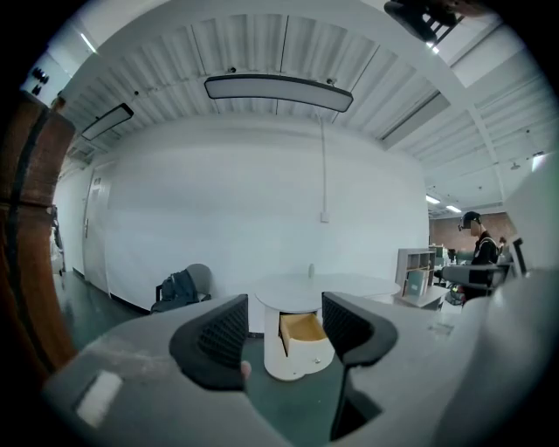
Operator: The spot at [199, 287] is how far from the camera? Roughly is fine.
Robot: 1.04 m
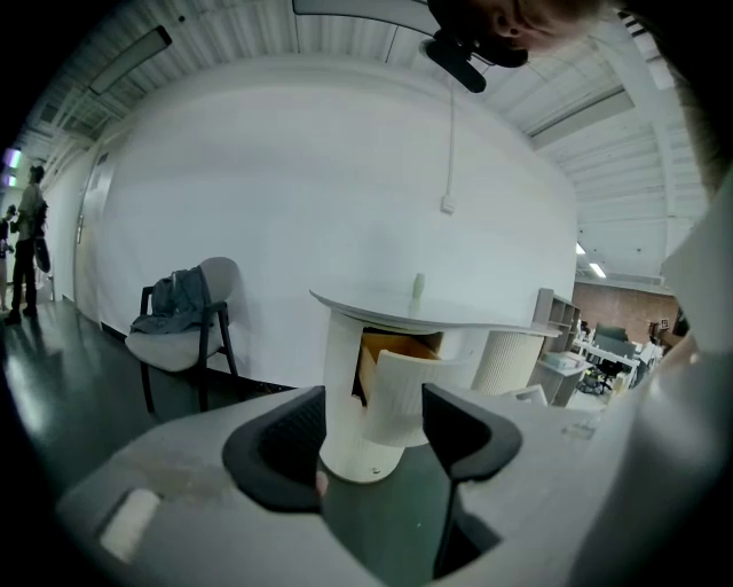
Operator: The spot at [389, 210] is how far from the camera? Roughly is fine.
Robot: 0.87 m
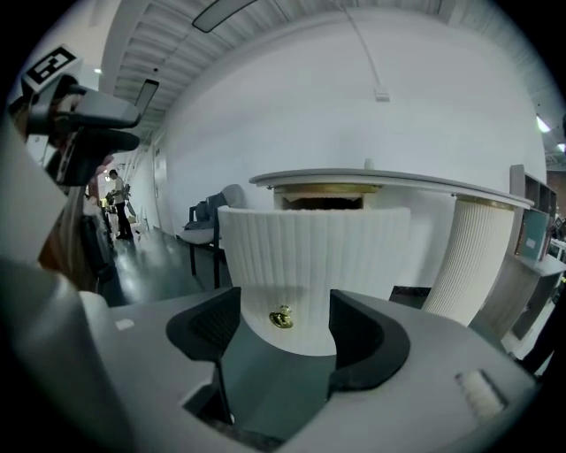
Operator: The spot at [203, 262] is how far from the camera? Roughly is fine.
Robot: 1.29 m
